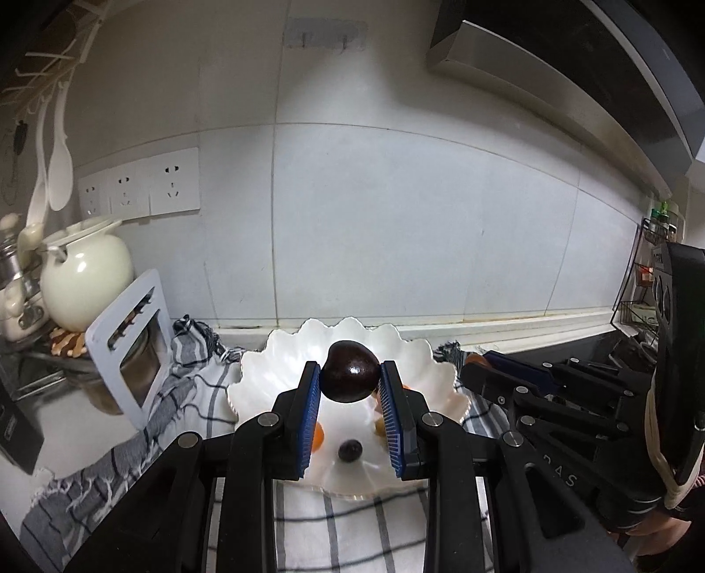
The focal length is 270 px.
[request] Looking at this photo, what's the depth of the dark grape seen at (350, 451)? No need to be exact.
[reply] 27 cm
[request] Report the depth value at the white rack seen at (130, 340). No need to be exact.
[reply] 25 cm
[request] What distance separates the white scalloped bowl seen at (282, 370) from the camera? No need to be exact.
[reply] 37 cm
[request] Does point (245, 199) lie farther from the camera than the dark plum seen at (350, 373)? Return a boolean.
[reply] true
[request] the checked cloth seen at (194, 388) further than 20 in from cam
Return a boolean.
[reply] false
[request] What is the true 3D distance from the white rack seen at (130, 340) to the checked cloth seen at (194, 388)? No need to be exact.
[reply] 12 cm
